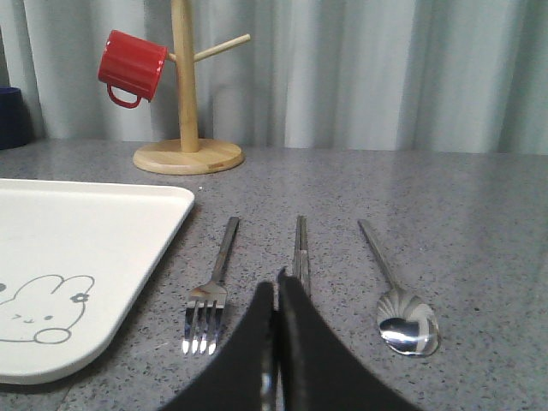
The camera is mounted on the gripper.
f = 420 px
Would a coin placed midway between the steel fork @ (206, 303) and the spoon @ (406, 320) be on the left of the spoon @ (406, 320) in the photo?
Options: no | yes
yes
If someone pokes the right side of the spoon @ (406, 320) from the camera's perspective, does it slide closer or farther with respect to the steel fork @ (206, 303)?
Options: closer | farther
closer
